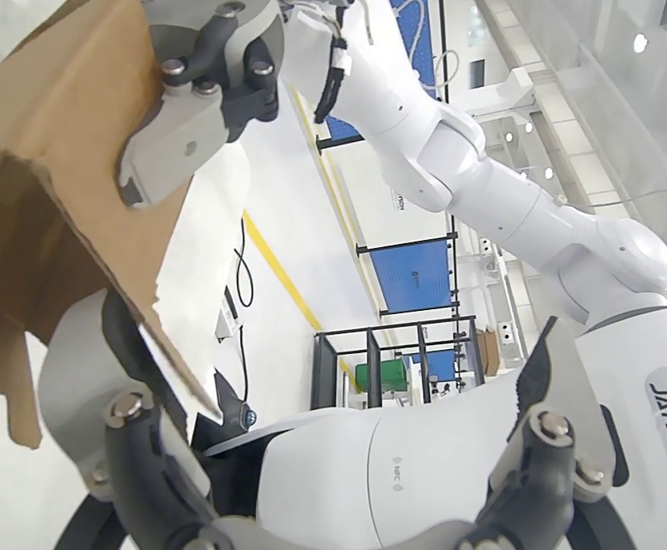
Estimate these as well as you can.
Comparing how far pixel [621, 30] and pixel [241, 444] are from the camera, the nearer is pixel [241, 444].
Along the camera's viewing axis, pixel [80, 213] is 4.2 inches out.
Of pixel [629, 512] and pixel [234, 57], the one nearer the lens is pixel [234, 57].
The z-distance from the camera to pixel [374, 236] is 161.7 inches.
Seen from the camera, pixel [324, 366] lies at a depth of 101.2 inches.
